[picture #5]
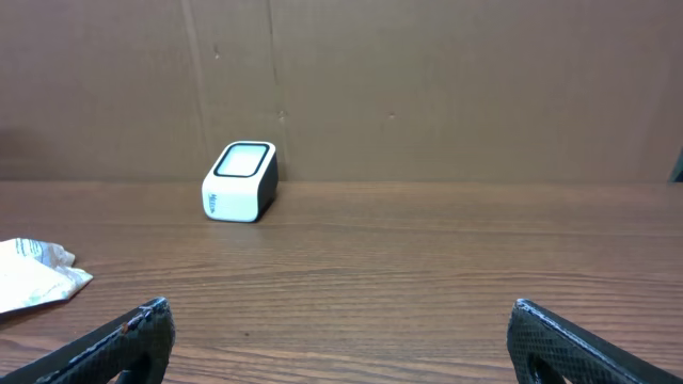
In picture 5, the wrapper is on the left.
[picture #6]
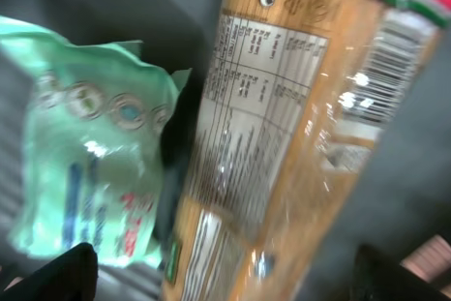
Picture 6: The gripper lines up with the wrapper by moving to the right.
